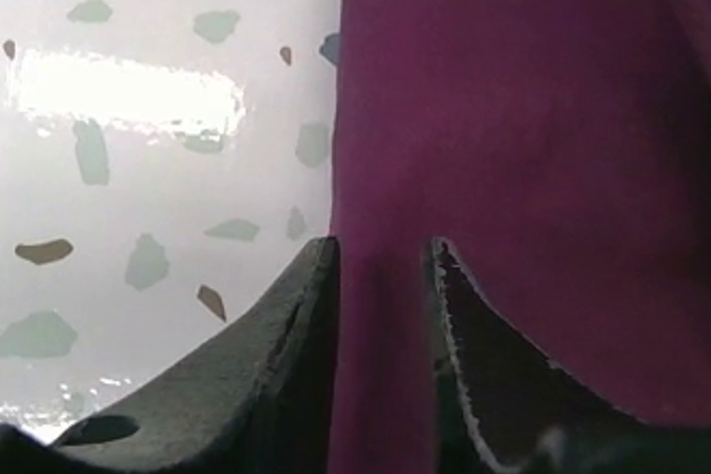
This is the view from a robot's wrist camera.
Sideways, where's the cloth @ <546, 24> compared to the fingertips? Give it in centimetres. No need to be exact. 4 right
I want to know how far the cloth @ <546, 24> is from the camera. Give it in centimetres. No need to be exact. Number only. 22
